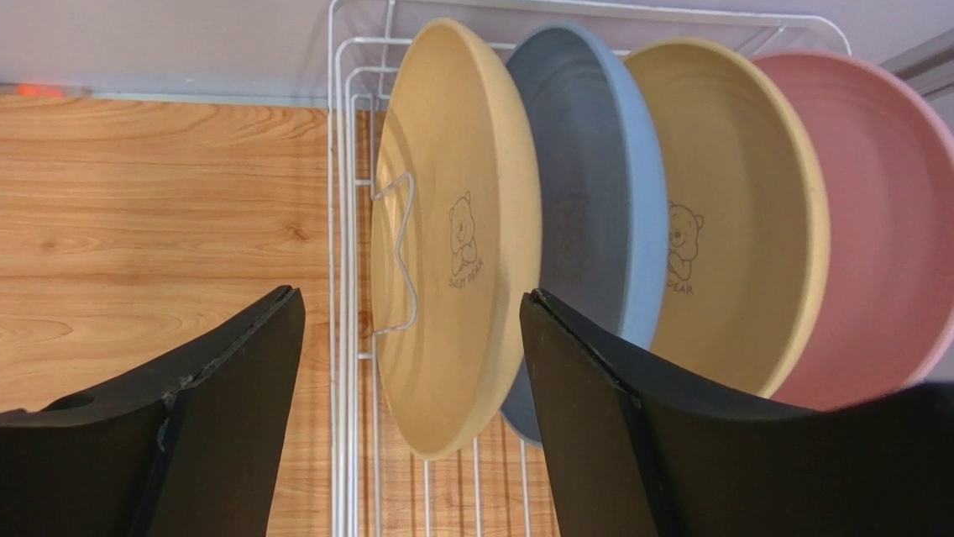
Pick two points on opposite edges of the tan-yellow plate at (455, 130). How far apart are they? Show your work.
Physical size ≈ 16.3 cm
Edge pixels: (447, 454), (464, 27)
Size in the image = √((464 − 447)² + (454 − 27)²) = 427 px
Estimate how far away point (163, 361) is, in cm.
9.3
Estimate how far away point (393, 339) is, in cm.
31.1
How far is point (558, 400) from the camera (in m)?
0.11
